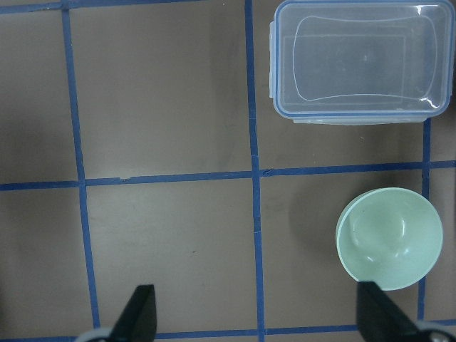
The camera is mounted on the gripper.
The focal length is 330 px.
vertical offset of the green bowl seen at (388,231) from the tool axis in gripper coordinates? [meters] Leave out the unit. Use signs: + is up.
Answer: -0.062
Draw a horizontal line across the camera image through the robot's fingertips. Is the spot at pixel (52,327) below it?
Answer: Yes.
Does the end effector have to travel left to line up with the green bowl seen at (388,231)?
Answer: No.
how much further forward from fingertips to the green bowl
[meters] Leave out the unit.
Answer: 0.303
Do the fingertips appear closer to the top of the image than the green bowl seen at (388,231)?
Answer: No.
